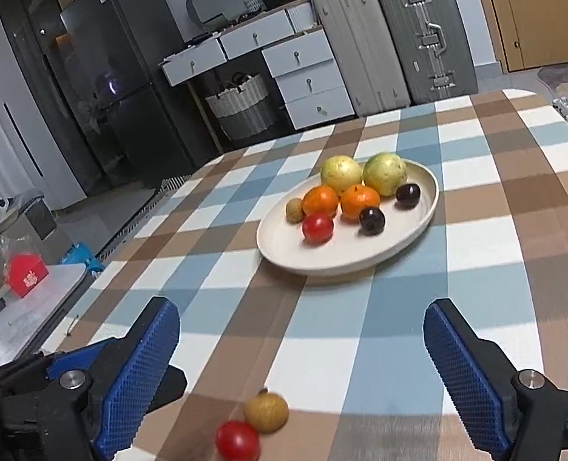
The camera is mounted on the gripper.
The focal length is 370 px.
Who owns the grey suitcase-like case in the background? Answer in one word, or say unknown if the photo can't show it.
Unknown
Is pixel (437, 34) farther from the camera than the brown longan at (266, 413)?
yes
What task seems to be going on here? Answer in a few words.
Picking up or sorting fruit
In this picture, how far from the camera is pixel (179, 56)? Answer in cm. Roughly is fine. Reply in plain English.
Pixel (179, 56) lies at roughly 193 centimeters from the camera.
how about the loose red tomato at (238, 441), is it farther than 34 centimeters from the camera
no
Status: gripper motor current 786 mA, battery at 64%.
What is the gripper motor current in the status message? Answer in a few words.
786 mA
How far away does pixel (269, 284) sit from the point where this was shot? Answer in cm. Roughly is fine. Reply in plain English.
Pixel (269, 284) sits 37 centimeters from the camera.
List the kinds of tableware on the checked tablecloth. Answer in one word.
Plate
